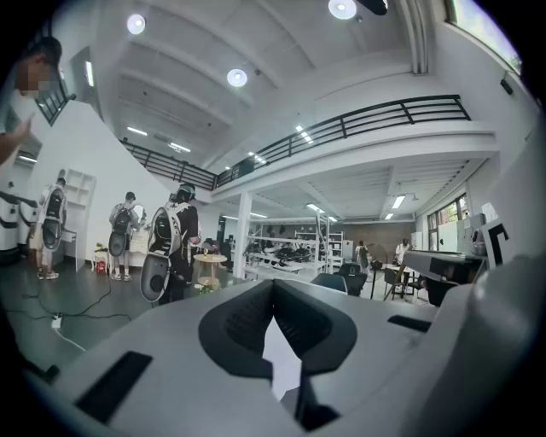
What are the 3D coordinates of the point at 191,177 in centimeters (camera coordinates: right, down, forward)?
(-429.2, -206.5, 617.1)

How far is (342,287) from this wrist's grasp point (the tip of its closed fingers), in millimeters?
1859

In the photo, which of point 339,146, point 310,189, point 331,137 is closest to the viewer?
point 339,146

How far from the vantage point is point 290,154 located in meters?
3.768

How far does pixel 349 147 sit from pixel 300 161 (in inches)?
45.71

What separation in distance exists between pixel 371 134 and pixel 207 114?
8.148m

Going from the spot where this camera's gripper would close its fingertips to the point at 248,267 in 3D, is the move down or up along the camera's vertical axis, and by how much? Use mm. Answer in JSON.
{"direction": "down", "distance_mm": 1738}

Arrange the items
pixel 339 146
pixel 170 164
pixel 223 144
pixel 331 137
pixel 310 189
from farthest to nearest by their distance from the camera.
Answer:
pixel 223 144 > pixel 170 164 > pixel 310 189 > pixel 331 137 > pixel 339 146

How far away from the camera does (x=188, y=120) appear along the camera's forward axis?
20.171 ft

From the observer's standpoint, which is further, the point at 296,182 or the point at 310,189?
the point at 310,189

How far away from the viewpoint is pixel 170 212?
4.418 feet

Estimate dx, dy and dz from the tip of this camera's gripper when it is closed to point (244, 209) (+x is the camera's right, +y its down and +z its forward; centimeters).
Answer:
(-93.8, -25.7, 428.9)

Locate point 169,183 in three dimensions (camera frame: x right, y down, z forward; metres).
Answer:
(-5.023, -1.596, 5.309)

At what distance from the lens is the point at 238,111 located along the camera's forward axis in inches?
232.39

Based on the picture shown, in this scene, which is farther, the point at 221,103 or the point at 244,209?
the point at 221,103

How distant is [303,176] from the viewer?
2991 millimetres

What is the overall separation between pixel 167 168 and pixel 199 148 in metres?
4.673

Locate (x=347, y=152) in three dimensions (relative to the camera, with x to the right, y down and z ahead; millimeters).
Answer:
(1595, -1322, 2320)

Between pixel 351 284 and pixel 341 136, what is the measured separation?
3.487 m

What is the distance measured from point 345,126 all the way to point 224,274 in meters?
6.052

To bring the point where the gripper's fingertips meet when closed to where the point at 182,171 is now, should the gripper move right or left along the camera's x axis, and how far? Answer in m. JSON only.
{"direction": "left", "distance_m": 4.621}

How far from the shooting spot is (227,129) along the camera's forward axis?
7.101 m

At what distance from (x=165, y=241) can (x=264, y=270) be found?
3239mm

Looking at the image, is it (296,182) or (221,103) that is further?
(221,103)

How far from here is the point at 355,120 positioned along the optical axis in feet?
8.190

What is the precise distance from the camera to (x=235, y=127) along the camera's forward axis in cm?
680.7

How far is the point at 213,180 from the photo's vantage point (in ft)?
23.293
